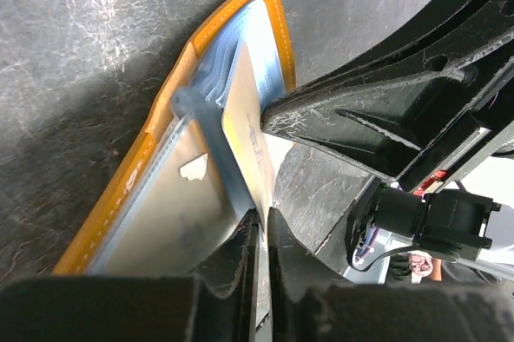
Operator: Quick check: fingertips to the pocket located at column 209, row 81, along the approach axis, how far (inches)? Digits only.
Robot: 0.9
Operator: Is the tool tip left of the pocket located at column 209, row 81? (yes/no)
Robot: No
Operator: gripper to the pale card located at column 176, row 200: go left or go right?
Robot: left
